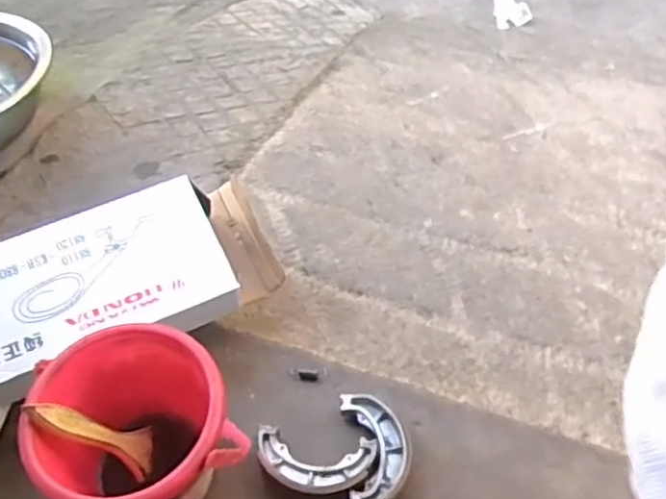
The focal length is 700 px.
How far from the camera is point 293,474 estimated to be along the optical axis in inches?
24.44

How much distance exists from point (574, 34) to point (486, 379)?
3.195ft

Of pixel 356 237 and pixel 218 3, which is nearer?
pixel 356 237

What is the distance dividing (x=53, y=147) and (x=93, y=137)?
5.6 centimetres

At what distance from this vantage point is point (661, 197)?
92.5 centimetres

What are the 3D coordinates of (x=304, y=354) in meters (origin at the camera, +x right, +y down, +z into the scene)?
(-0.029, 0.107, 0.714)

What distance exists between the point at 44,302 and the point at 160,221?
134 millimetres

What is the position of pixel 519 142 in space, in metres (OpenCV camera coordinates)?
(0.268, -0.155, 1.025)

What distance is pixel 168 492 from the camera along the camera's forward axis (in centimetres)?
49.9

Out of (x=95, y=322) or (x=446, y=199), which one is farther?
(x=446, y=199)

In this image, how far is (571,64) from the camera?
4.194ft

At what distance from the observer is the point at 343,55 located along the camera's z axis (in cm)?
122.9

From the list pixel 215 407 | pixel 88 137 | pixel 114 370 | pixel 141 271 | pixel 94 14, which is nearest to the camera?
pixel 215 407

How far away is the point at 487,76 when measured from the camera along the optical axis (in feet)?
3.99

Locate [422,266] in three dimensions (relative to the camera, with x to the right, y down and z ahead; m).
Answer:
(0.102, 0.020, 0.813)

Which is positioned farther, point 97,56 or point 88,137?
point 97,56

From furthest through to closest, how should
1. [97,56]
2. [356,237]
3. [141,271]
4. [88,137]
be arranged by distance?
[97,56] → [88,137] → [356,237] → [141,271]

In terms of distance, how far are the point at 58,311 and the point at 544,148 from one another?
0.70 meters

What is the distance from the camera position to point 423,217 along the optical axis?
2.855 feet

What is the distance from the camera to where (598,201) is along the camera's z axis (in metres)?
0.91

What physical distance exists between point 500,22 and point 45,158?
97.9 cm

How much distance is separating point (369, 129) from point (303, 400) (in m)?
0.48

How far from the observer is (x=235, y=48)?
3.994ft
